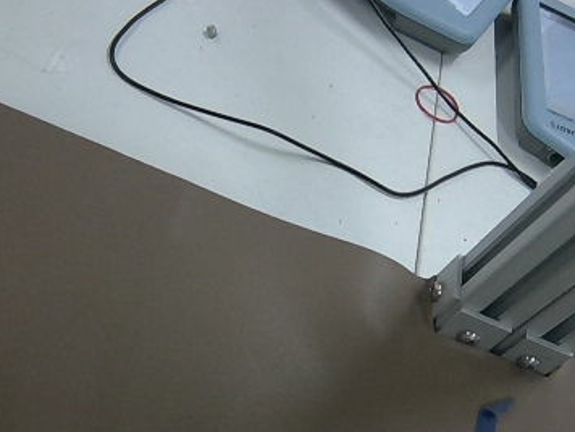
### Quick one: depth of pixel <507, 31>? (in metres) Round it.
Around 0.75 metres.

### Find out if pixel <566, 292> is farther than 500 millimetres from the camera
No.

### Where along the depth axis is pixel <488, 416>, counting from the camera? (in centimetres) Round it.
Looks like 33 centimetres.

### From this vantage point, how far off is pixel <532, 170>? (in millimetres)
Close to 630 millimetres.

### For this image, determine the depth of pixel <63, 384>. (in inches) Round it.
It's about 11 inches away.

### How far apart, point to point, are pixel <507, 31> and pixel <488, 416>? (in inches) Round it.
Around 20 inches, point to point.

